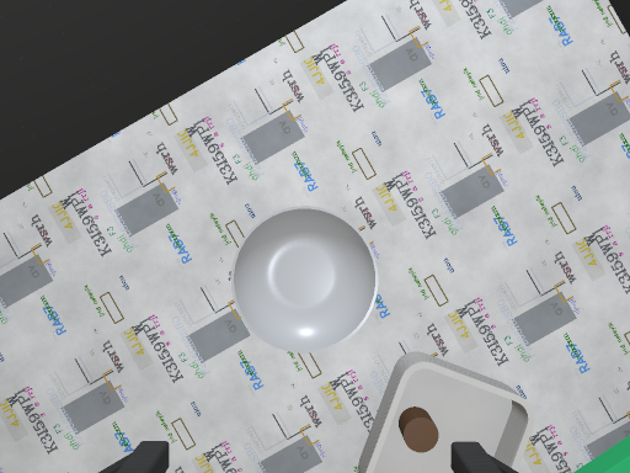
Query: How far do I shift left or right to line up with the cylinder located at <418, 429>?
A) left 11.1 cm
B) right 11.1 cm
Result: B
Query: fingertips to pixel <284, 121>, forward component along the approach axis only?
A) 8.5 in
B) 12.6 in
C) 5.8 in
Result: B
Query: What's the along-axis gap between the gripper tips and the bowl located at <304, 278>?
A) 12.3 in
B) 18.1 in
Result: A
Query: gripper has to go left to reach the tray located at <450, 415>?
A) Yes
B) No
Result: B
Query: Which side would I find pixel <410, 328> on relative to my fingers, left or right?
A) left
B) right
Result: B
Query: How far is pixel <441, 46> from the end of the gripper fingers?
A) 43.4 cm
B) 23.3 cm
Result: A
